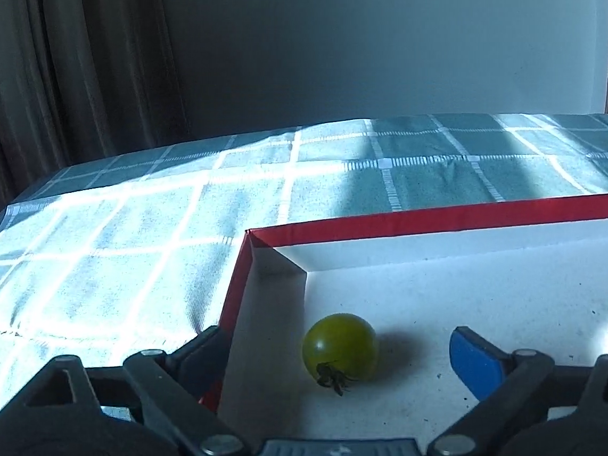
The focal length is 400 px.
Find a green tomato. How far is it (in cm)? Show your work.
Pixel: (339, 348)
Endpoints: (308, 370), (374, 331)
Size in pixels = sqrt((374 - 308)^2 + (370 - 331)^2) = 77 px
Physical size: about 3.4 cm
Depth = focal length * physical size / size in pixels = 400 * 3.4 / 77 = 17.7 cm
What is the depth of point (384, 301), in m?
0.223
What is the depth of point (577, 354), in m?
0.173
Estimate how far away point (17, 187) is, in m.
0.611
